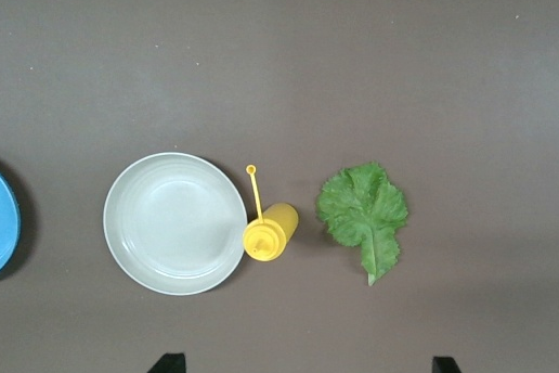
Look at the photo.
Input: From the camera's angle, does the green lettuce leaf head right if it's pushed at the yellow squeeze bottle near (269,232)?
Output: No.
Input: If your gaze crosses the photo side to side and lands on the yellow squeeze bottle near (269,232) earlier than the green lettuce leaf, which edge is it heading toward, right or left?
Output: Right.
